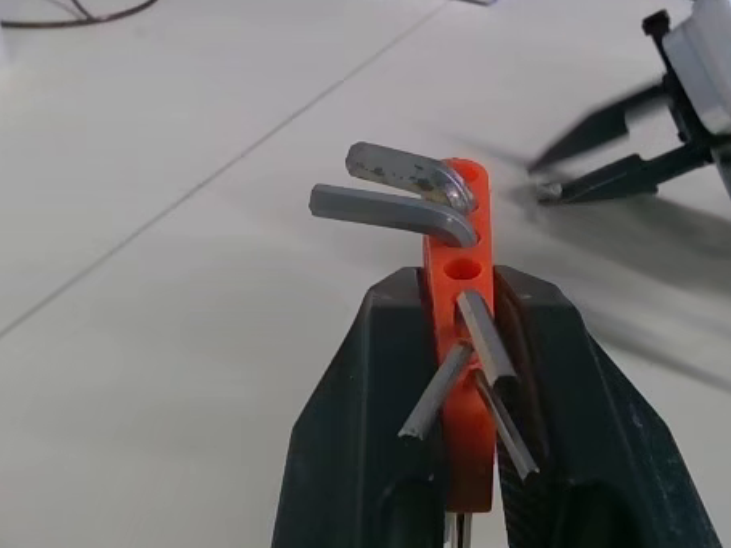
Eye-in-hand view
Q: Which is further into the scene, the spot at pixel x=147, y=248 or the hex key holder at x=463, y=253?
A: the spot at pixel x=147, y=248
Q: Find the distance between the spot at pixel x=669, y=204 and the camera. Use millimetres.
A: 305 mm
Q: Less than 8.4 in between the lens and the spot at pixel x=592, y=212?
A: no
